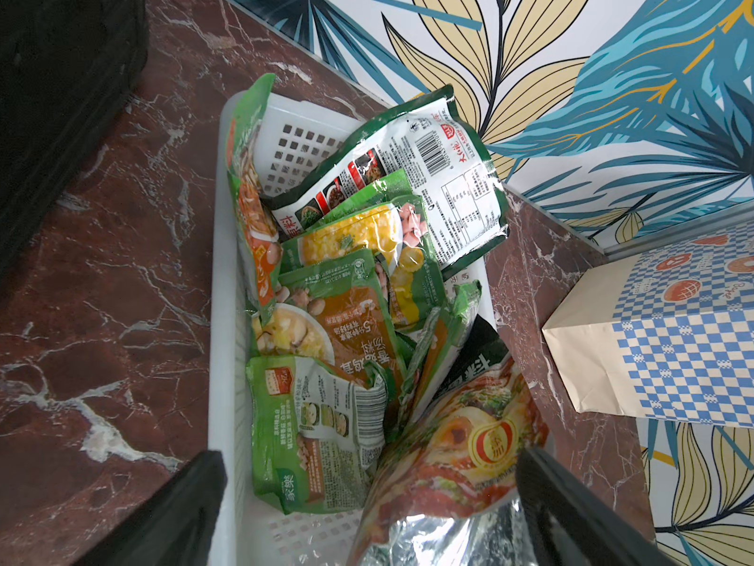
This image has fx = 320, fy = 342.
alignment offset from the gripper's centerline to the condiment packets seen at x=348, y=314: Left by 2 centimetres and down by 6 centimetres
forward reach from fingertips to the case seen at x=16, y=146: 13 centimetres
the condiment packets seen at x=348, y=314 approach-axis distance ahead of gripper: 17 centimetres
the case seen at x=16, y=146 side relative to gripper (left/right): Left
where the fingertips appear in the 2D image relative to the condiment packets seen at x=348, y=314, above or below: Below
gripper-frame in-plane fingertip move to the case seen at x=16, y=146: Left by 20 centimetres and up by 7 centimetres
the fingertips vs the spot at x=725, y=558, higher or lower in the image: Higher
